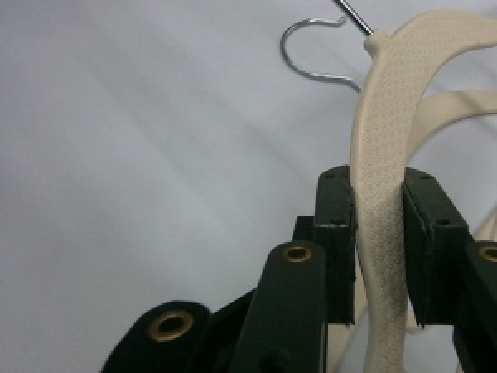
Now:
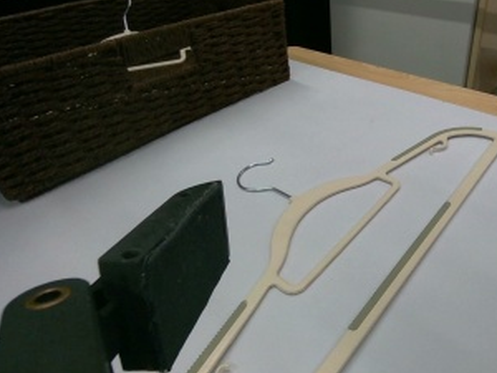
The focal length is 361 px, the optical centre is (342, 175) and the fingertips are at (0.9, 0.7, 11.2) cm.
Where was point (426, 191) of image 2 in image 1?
out of view
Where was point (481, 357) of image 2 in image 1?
out of view
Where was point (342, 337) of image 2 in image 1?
out of view
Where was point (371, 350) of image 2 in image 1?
out of view
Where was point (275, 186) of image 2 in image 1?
[350, 79]
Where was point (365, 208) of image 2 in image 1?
out of view
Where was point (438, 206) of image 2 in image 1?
out of view
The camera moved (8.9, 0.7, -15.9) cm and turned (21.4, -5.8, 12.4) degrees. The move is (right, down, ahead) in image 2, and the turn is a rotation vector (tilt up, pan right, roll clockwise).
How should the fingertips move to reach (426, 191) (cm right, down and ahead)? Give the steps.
In image 1: out of view, so can't triangulate
Depth: about 33.9 cm
Right of the camera = (x - centre x) * depth / focal length = (426 - 342) * 33.9 / 361 = 7.9 cm
Down from the camera = (y - centre y) * depth / focal length = (191 - 175) * 33.9 / 361 = 1.5 cm
From the fingertips = (right, down, depth) - fingertips = (7.9, 1.5, 33.9) - (0.9, 0.7, 11.2) = (7.0, 0.8, 22.7) cm
Between the fingers? no
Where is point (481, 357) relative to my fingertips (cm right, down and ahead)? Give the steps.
In image 1: out of view, so can't triangulate
Depth: about 21.6 cm
Right of the camera = (x - centre x) * depth / focal length = (481 - 342) * 21.6 / 361 = 8.3 cm
Down from the camera = (y - centre y) * depth / focal length = (357 - 175) * 21.6 / 361 = 10.9 cm
From the fingertips = (right, down, depth) - fingertips = (8.3, 10.9, 21.6) - (0.9, 0.7, 11.2) = (7.4, 10.2, 10.4) cm
Between the fingers? no
